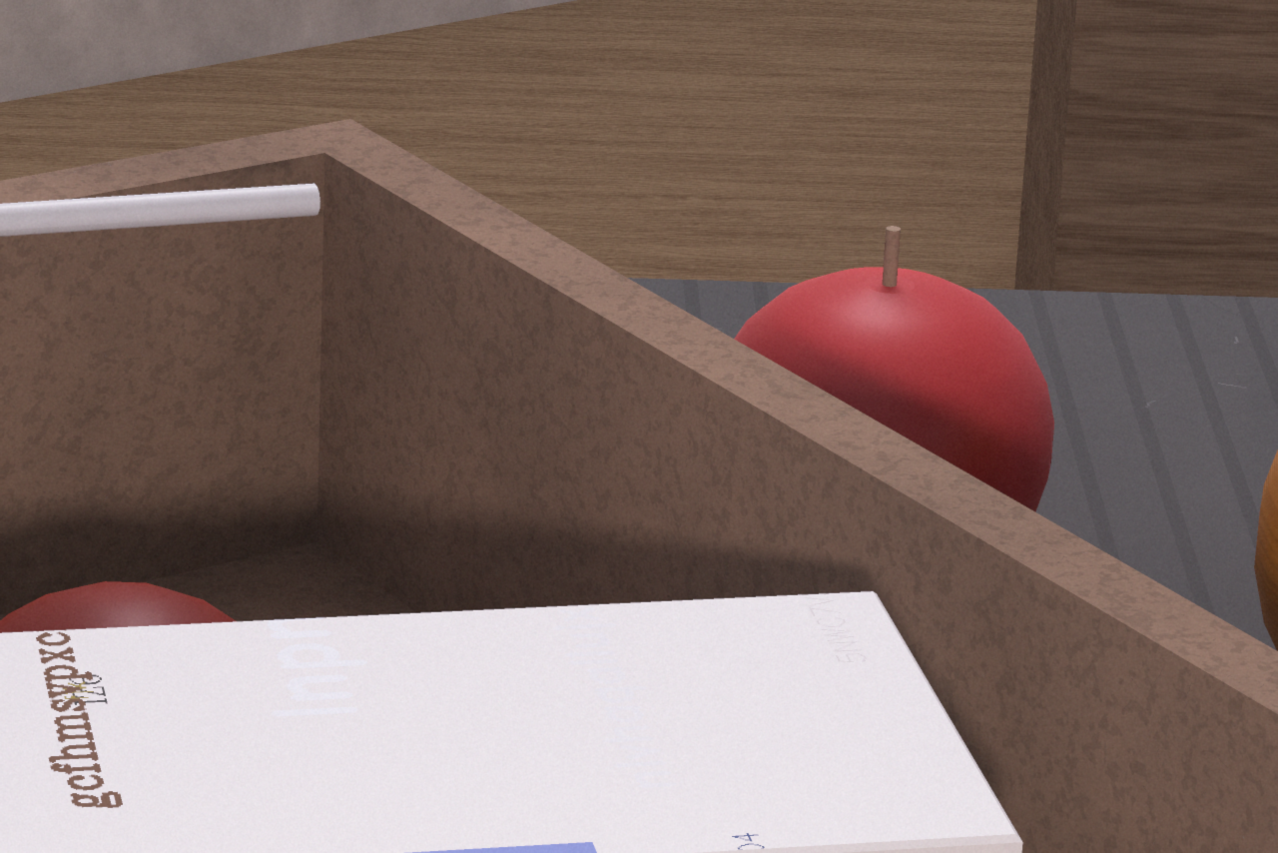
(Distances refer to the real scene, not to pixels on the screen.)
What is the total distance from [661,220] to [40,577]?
2862mm

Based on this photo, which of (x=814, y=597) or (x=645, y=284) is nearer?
(x=814, y=597)

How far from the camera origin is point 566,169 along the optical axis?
3.771 metres

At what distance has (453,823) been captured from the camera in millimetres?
613

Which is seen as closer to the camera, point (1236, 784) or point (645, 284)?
point (1236, 784)

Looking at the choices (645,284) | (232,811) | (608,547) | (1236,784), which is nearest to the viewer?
(232,811)

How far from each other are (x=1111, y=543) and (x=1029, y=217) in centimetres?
240.1

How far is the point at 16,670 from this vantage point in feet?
2.124

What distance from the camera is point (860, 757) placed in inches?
24.99

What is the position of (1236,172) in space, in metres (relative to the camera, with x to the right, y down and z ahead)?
(0.379, -0.161, 3.107)

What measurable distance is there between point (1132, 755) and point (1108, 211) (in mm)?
2461

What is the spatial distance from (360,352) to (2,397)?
0.062 meters

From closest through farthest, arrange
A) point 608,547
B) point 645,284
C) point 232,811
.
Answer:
point 232,811 < point 608,547 < point 645,284

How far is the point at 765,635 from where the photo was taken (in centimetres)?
66.8

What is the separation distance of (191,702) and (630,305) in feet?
0.492

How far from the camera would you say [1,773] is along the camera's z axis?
0.620m

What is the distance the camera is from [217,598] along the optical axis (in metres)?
0.831

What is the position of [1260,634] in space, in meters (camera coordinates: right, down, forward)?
(0.107, 0.036, 0.844)

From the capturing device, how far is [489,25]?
4087 mm

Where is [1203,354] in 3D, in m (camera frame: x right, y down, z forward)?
(0.111, -0.014, 0.963)

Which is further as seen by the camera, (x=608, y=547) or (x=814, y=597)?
(x=608, y=547)

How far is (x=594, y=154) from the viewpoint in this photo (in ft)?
12.486

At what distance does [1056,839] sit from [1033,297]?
310mm
